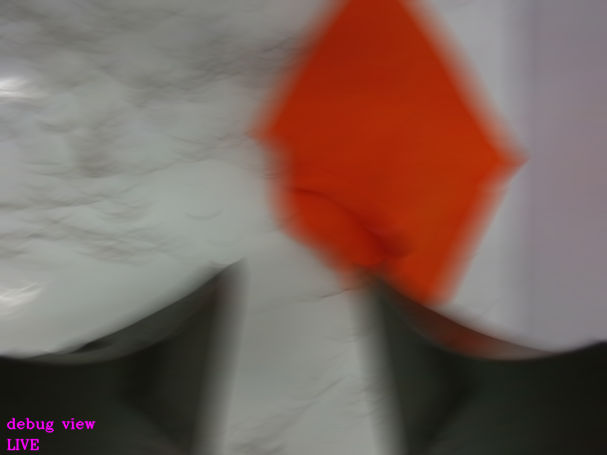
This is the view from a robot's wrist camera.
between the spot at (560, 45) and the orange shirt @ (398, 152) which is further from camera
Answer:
The spot at (560, 45)
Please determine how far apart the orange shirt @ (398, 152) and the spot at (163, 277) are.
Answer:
Around 18.0 cm
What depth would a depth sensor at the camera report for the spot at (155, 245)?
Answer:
Around 22.7 cm
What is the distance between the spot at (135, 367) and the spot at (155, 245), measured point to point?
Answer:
Around 17.4 cm
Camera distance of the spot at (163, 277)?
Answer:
Around 23.1 cm
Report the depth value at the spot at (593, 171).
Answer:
Around 34.6 cm
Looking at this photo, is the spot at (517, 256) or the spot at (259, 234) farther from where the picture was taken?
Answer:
The spot at (517, 256)
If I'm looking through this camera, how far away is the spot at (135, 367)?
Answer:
Around 6.5 cm
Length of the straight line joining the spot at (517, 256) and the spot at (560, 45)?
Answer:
Around 21.9 cm
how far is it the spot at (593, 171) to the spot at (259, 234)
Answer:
Around 32.2 cm
